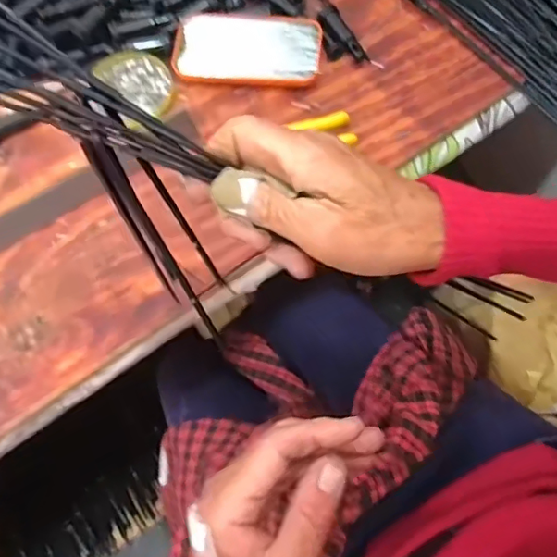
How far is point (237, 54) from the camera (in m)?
0.551
